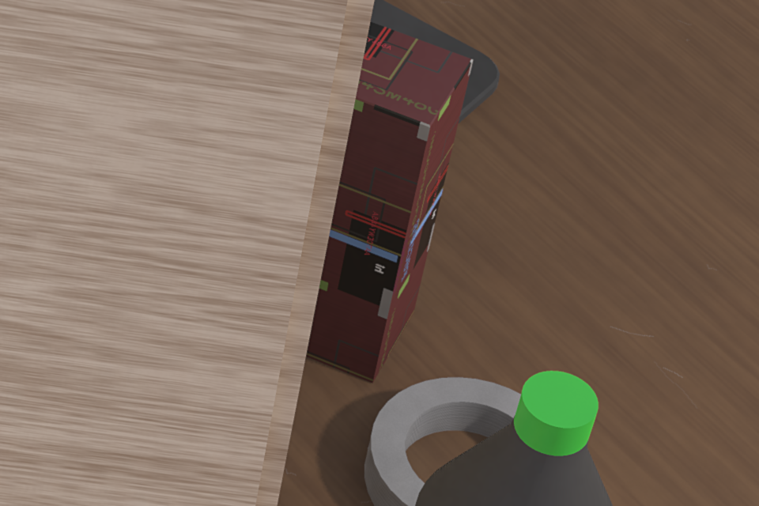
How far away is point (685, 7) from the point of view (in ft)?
5.28

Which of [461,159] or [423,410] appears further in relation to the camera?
[461,159]

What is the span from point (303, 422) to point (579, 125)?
1.137 feet

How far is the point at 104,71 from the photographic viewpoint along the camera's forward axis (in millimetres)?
671

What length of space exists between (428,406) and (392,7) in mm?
390

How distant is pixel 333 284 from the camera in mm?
1245

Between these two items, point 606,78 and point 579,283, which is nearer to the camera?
point 579,283

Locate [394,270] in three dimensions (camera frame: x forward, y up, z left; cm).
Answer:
(122.2, -1.0, -0.8)

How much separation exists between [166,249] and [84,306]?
3.9cm

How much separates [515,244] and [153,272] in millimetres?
682

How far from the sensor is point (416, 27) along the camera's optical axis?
1.52 metres

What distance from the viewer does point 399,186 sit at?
3.882 ft

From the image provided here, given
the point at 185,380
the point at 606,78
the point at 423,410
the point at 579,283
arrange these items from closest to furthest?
1. the point at 185,380
2. the point at 423,410
3. the point at 579,283
4. the point at 606,78

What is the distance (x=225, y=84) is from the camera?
2.208 ft

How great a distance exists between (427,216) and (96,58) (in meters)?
0.59

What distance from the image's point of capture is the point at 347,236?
1220 millimetres

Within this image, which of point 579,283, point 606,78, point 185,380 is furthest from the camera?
point 606,78

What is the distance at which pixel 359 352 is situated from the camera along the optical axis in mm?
1270

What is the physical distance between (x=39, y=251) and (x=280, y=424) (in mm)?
112

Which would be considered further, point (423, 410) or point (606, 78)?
point (606, 78)

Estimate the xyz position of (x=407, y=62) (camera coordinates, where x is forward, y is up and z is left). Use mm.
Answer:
(1188, 102, -15)

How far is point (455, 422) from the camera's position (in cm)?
126.1

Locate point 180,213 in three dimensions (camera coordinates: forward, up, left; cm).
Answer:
(70.9, 1.3, 6.3)
